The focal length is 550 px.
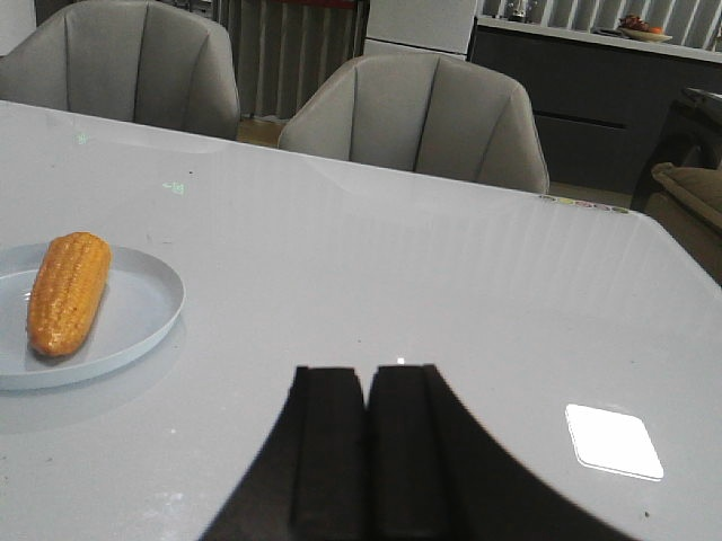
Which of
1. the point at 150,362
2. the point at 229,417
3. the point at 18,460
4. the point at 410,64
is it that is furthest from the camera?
the point at 410,64

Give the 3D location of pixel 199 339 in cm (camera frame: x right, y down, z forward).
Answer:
(-12.0, 6.3, 42.4)

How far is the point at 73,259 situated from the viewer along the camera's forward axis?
426 millimetres

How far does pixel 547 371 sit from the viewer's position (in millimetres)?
449

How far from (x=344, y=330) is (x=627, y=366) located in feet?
0.791

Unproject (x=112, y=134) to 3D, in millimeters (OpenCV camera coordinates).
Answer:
(-370, -186, 846)

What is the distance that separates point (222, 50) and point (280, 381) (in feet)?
2.987

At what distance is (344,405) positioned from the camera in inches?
3.85

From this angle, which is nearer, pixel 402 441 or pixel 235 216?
pixel 402 441

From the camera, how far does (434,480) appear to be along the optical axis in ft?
0.264

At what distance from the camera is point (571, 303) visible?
563mm

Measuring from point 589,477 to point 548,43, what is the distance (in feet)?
9.830

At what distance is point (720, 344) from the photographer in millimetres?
533

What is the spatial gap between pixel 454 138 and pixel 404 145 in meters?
0.092

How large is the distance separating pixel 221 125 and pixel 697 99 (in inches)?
65.59

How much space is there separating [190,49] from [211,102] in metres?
0.133

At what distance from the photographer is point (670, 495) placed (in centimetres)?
34.8

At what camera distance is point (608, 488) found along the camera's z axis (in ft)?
1.138

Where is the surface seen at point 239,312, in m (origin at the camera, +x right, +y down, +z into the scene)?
(-0.098, 0.046, 0.464)

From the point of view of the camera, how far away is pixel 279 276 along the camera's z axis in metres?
0.529

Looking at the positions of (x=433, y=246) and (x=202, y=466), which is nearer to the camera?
(x=202, y=466)

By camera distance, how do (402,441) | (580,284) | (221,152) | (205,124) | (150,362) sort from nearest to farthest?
(402,441), (150,362), (580,284), (221,152), (205,124)
